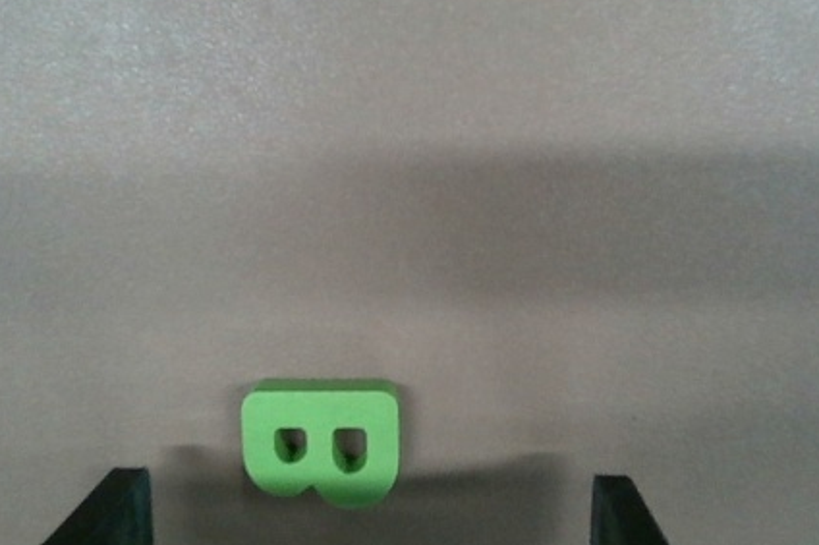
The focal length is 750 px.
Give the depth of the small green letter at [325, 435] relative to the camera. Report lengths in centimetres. Estimated at 14.8 centimetres.
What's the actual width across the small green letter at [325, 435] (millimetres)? Somewhere near 31 millimetres.
